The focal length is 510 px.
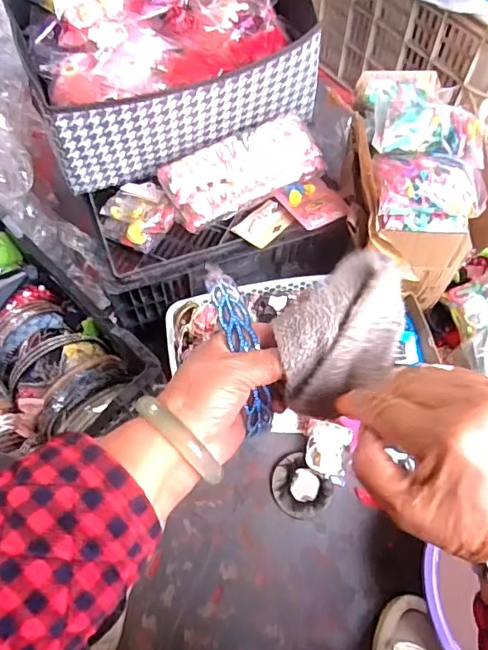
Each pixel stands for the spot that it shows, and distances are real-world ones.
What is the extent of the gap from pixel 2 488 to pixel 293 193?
61.5cm

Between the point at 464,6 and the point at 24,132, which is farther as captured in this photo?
the point at 24,132

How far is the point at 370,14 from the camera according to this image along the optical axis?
3.371ft

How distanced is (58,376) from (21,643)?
464 mm

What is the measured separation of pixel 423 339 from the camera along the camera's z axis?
0.78 metres

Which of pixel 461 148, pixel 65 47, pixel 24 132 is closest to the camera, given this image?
pixel 461 148

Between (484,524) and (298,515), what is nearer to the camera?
(484,524)

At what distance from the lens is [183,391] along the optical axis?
1.082 feet

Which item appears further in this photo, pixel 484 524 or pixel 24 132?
pixel 24 132

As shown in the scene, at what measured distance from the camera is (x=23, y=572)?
26.2cm

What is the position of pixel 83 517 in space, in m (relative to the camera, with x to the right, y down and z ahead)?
(-0.087, 0.105, 0.280)

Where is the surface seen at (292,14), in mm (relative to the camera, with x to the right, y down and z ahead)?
(72, -460, 762)

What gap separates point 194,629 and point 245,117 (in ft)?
2.40

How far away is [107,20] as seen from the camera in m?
0.72

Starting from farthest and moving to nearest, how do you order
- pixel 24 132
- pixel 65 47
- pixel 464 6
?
pixel 24 132 > pixel 464 6 > pixel 65 47

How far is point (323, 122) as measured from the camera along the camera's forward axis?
3.661ft

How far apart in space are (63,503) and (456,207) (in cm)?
61.0

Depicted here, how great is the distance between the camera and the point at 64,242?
97.1cm

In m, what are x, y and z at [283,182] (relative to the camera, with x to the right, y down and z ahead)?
(0.058, -0.209, 0.755)

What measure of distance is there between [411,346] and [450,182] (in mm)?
246

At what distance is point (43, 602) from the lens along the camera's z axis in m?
0.26

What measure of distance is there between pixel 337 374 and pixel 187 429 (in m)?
0.10

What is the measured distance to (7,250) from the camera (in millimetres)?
759
